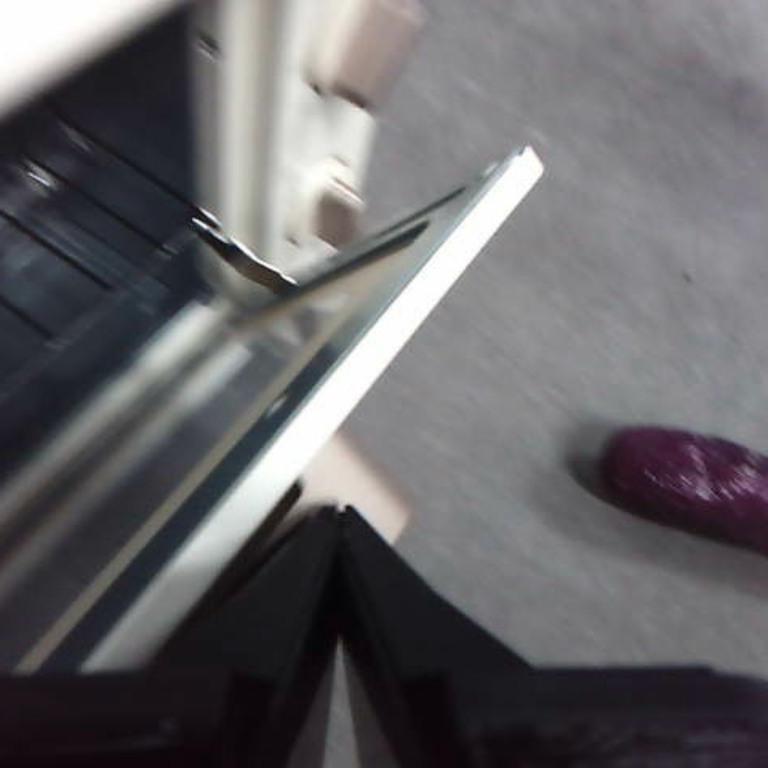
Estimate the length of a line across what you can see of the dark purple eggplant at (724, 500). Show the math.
True size ≈ 3.9 cm
Edge pixels: (712, 537), (743, 448)
Size in the image = √((743 − 712)² + (537 − 448)²) = 94 px
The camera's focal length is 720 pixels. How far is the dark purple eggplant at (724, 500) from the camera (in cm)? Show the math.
Depth = focal length × true size / size in the image = 720 × 3.9 / 94 = 29.9 cm
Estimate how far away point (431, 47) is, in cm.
46.0
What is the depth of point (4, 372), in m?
0.29
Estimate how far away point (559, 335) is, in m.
0.36
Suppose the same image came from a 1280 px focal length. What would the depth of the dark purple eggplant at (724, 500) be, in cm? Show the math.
Depth = focal length × true size / size in the image = 1280 × 3.9 / 94 = 53.1 cm
